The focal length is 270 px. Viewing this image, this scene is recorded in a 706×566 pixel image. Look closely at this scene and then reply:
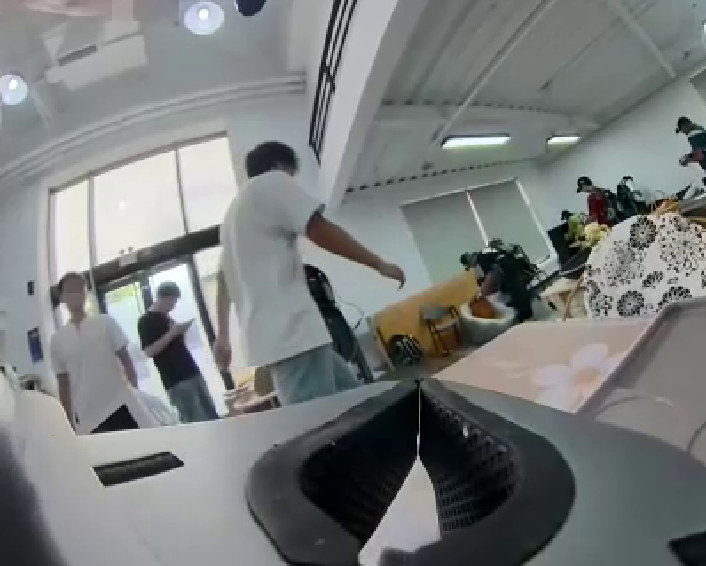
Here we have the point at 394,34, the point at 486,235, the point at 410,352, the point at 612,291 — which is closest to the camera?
the point at 612,291

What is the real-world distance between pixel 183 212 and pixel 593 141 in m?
7.010

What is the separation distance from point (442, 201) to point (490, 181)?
130.2cm

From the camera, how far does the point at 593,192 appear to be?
229.3cm

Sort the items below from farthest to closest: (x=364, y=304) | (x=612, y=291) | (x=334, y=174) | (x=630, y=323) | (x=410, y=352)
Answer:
(x=364, y=304), (x=410, y=352), (x=334, y=174), (x=612, y=291), (x=630, y=323)

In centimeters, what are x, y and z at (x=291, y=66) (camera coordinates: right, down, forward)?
(-106.2, -313.4, 328.2)

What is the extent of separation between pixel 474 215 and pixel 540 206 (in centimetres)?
183.4

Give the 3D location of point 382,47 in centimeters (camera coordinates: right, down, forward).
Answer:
(10.7, -139.2, 123.6)

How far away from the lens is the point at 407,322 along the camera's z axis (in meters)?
3.582

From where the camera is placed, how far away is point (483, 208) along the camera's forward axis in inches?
180.81

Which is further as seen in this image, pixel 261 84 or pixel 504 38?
pixel 261 84

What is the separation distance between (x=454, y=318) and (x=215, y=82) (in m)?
4.934

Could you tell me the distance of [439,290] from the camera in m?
3.759

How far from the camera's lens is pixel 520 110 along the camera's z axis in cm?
255.0

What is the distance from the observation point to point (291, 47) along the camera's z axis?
9.502 feet

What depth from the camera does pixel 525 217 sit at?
478.3 centimetres

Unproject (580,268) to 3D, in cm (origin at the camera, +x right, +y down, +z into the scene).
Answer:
(130.1, -5.1, 119.3)

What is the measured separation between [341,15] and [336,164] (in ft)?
4.674

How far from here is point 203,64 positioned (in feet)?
10.595

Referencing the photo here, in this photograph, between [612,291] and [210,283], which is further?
[210,283]

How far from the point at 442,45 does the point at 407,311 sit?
3071mm

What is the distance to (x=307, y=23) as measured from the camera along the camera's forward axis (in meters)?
2.548

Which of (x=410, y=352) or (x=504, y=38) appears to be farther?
(x=410, y=352)
